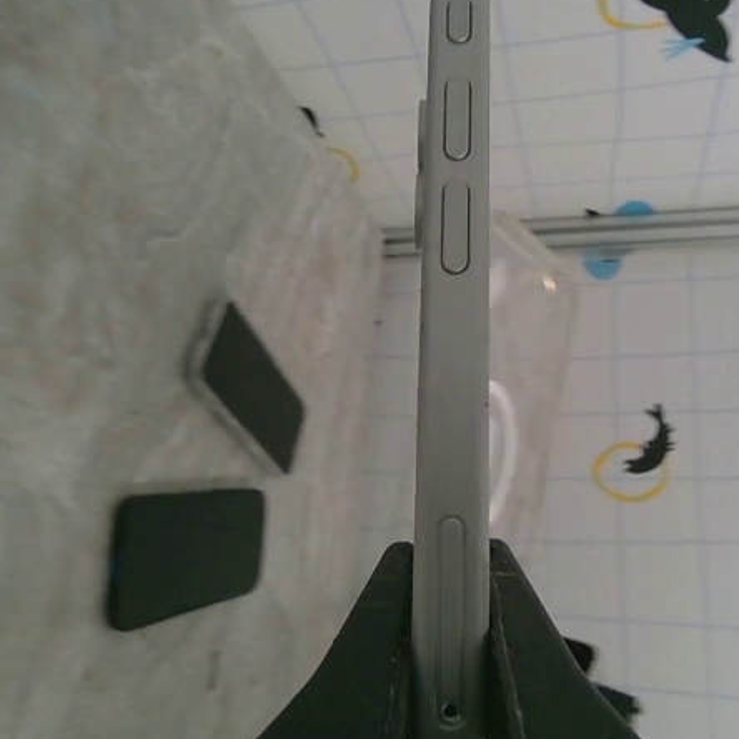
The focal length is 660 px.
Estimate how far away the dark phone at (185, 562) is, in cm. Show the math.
Actual size: about 7.3 cm
Opposite edges: (185, 493), (185, 611)
Size in the image = 611 - 493 = 118 px
Depth = focal length * actual size / size in the image = 660 * 7.3 / 118 = 40.8 cm
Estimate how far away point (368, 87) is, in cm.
59.9
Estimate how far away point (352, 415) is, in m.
0.700
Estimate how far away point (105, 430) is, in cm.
35.3
